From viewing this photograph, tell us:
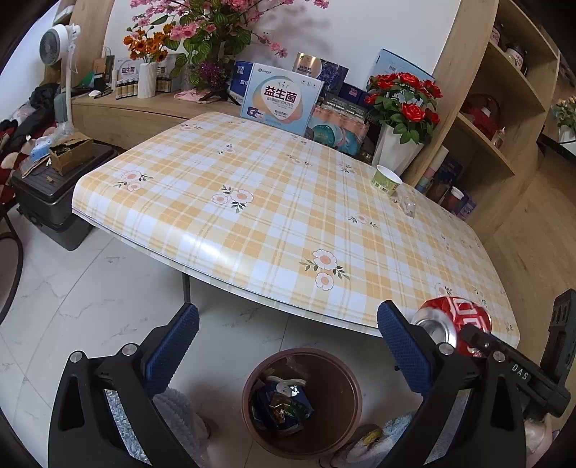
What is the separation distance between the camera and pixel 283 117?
753 mm

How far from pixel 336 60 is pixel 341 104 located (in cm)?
29.1

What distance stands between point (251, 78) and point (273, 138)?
0.327 meters

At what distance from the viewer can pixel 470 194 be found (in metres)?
0.811

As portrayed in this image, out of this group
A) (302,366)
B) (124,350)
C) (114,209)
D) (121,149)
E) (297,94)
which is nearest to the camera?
(124,350)

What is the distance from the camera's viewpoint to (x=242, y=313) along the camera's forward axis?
28.96 inches

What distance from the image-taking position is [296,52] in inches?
30.26

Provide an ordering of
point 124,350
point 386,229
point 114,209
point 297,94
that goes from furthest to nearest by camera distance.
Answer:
1. point 297,94
2. point 386,229
3. point 114,209
4. point 124,350

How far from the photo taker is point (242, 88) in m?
0.846

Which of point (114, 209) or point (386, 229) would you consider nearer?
point (114, 209)

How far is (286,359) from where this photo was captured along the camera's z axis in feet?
1.505

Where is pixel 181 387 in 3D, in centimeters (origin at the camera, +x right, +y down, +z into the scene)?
(-31.1, 43.8, 49.1)

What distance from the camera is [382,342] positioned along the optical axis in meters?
0.802

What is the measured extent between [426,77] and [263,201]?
0.952 meters

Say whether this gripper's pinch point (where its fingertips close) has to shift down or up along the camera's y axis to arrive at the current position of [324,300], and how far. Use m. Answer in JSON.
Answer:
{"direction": "down", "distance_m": 0.045}

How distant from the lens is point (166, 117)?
0.707 meters

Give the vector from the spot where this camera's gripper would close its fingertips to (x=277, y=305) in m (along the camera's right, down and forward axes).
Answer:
(-0.012, 0.051, 0.149)

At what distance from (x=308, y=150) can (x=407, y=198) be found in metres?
0.341

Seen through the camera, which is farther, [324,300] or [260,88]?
[260,88]

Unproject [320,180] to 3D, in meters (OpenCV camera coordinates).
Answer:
(0.079, -0.134, 0.492)

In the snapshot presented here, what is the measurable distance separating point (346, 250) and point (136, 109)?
104.0cm

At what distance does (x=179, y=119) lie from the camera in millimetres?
706

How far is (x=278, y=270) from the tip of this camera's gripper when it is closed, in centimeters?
15.4

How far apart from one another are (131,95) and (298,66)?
2.889 feet

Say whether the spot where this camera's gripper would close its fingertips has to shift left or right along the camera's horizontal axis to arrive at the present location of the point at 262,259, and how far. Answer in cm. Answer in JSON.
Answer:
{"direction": "left", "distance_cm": 3.1}

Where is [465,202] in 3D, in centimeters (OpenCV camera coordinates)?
(83.5, -17.2, 77.7)

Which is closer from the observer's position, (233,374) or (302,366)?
(302,366)
